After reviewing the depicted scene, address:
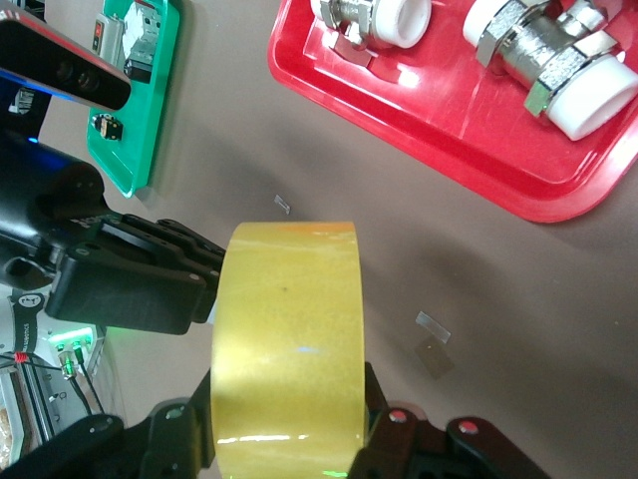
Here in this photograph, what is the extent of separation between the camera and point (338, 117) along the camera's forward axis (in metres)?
0.372

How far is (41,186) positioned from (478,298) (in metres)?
0.283

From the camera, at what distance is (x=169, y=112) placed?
602 millimetres

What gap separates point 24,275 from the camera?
0.190 meters

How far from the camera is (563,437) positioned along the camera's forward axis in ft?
0.826

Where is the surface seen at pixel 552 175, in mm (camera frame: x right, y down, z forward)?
(148, -42, 245)

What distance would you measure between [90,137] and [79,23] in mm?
328

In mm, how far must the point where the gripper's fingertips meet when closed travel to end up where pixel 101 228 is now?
130

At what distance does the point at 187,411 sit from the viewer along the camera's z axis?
11.6cm

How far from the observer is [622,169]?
20.3cm

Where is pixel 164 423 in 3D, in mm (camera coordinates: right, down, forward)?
(-45, 53, 110)

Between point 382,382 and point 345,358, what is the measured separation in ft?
0.818

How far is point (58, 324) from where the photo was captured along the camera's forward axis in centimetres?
80.3

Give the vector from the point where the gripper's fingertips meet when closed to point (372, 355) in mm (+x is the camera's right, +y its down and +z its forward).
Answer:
(58, 46, 192)

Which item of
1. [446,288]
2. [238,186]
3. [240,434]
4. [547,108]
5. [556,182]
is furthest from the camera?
[238,186]

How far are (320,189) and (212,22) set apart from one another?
0.306m

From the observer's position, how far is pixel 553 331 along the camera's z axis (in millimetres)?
254

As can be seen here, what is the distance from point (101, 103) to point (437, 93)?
9.17 inches

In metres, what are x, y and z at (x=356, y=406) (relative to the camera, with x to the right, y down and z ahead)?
(0.011, 0.052, 0.120)

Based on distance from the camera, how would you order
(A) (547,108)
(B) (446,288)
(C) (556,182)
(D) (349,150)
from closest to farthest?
(A) (547,108)
(C) (556,182)
(B) (446,288)
(D) (349,150)

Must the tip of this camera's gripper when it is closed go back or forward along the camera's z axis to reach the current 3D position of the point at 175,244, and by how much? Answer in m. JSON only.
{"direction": "forward", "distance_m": 0.060}

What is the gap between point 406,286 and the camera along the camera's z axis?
1.077ft

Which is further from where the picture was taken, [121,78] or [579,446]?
[579,446]

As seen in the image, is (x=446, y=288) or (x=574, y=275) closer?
(x=574, y=275)

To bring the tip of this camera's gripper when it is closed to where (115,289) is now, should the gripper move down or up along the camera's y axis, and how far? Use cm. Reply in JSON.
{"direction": "up", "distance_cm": 3.7}

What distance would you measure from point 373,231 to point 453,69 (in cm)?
14.5

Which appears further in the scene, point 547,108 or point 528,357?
point 528,357
